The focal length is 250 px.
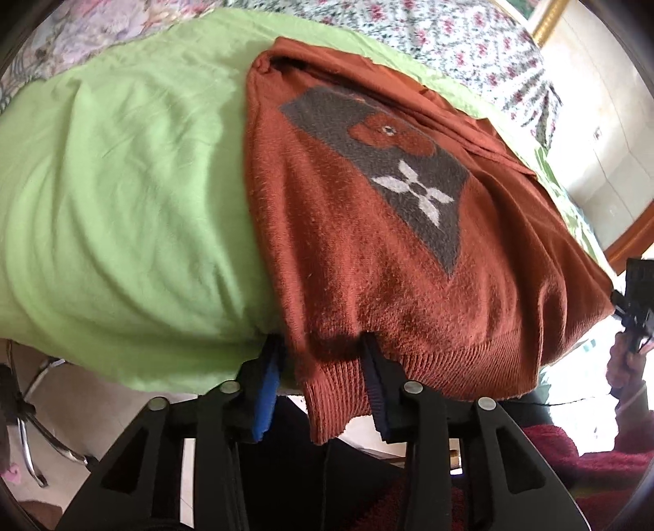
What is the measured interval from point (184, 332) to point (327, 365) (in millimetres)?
62

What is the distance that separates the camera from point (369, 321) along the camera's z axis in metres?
0.108

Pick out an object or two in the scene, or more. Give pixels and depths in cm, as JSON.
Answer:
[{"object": "sweater", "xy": [368, 253], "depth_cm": 11.4}, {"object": "bed", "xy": [123, 184], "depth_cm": 8.8}]

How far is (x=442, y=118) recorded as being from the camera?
25.2 centimetres

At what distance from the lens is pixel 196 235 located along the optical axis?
95 mm

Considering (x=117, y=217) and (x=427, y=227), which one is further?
(x=427, y=227)

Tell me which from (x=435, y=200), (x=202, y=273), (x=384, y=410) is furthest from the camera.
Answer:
(x=435, y=200)

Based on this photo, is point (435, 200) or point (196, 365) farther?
point (435, 200)

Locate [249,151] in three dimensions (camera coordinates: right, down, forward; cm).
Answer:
(-3.7, -6.4, 11.6)

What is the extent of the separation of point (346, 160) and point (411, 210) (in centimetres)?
4.7

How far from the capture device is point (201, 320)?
9.3 centimetres

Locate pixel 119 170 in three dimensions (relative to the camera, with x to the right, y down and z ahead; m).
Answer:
(-0.102, -0.053, 0.090)

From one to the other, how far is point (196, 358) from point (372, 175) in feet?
0.429

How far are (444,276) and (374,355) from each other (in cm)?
6.2

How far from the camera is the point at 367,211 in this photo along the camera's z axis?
0.400ft

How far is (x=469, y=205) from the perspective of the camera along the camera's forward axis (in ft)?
0.532

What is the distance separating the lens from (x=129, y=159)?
94 mm

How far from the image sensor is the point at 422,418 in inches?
2.35
